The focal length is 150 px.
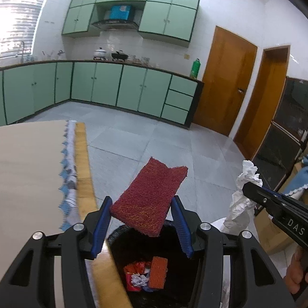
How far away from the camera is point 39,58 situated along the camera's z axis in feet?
4.599

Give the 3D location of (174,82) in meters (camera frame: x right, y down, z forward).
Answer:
(0.291, -0.995, 1.825)

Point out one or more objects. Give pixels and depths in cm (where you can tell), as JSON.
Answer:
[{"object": "table", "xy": [11, 189]}, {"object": "black trash bin", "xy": [118, 239], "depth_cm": 36.1}]

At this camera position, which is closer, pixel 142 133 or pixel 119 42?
pixel 142 133

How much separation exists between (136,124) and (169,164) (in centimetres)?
82.3

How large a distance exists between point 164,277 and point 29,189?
523 mm

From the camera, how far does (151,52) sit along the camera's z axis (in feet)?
6.758

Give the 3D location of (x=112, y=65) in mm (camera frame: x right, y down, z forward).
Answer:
(-583, -1336, 1802)

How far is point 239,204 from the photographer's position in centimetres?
16.2

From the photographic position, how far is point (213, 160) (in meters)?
1.548

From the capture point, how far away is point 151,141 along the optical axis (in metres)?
1.539

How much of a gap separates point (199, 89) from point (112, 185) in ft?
5.563

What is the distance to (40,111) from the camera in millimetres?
1573

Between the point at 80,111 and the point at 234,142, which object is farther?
the point at 234,142

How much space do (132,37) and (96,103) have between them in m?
1.382

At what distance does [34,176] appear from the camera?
0.662ft

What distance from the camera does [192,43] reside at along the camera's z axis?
73.93 inches

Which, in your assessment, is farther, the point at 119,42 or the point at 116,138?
the point at 119,42
